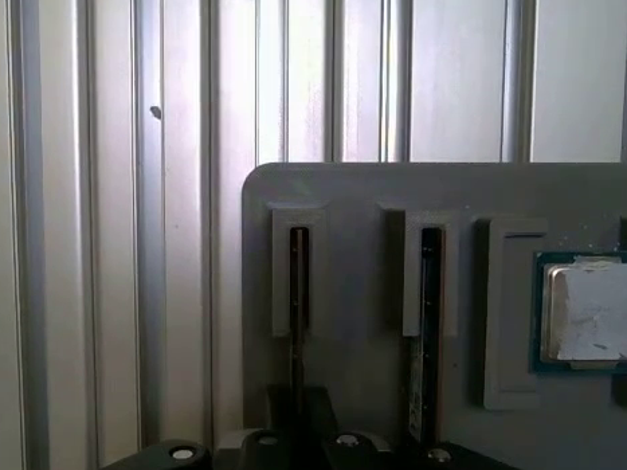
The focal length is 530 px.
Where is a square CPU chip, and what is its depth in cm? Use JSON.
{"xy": [592, 298], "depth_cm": 15.4}
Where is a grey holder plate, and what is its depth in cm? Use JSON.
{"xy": [598, 434], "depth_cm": 17.0}
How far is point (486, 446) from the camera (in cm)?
16.9
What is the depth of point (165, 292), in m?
0.176
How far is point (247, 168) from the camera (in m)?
0.172
